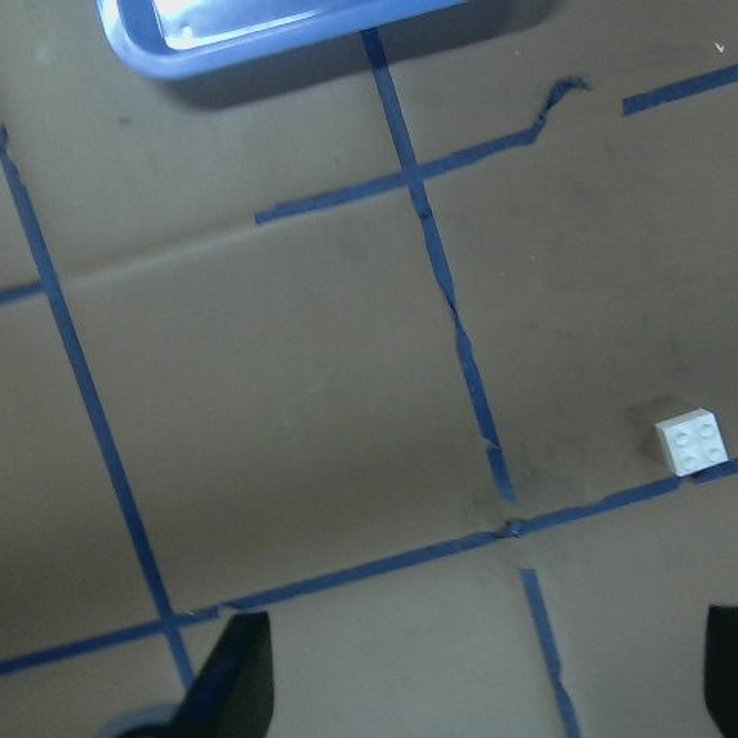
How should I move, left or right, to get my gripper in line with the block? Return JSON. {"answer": "right"}
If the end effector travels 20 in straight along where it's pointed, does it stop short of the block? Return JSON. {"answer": false}
